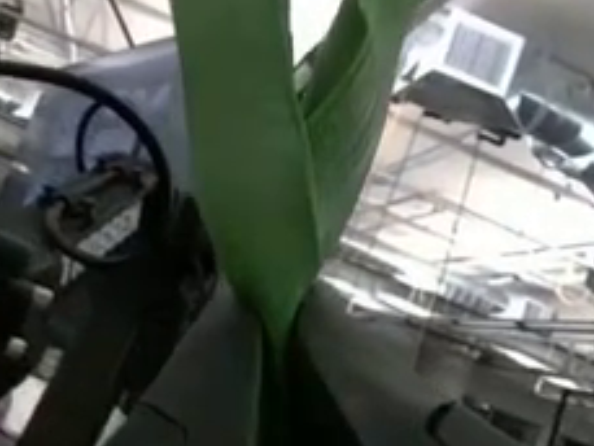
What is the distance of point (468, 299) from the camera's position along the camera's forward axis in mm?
4775

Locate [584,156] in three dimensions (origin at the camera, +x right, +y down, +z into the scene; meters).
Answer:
(1.241, -0.293, 3.853)

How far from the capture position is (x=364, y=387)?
3.13 inches

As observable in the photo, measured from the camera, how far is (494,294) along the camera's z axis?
189.66 inches

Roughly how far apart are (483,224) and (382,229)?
540 mm

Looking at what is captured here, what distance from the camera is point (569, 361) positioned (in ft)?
16.086

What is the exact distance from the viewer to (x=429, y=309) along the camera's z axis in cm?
471.1

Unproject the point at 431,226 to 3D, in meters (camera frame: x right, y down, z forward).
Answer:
(0.710, 0.018, 4.693)

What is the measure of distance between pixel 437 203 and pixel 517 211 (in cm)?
40.1

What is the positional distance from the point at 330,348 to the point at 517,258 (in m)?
4.861

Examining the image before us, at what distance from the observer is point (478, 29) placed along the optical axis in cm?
341.5

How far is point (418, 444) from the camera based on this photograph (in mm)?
69

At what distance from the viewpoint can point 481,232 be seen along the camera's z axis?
4712 mm

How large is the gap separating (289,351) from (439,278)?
4.718 meters

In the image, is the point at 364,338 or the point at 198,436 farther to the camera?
the point at 364,338

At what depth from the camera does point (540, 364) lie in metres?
4.852

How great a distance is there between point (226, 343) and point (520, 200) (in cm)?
456.4

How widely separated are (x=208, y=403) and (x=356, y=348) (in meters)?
0.021

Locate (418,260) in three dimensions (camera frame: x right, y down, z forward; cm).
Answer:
(64.2, 20.1, 470.3)
